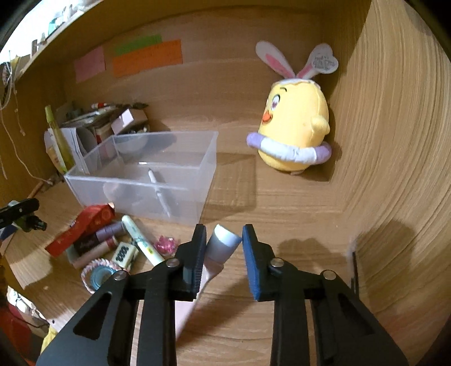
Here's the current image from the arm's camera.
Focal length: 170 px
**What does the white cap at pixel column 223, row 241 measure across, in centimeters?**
1.8 cm

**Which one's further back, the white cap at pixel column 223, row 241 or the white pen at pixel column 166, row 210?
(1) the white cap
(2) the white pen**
2

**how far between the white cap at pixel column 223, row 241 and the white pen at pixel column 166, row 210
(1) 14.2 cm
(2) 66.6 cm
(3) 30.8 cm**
1

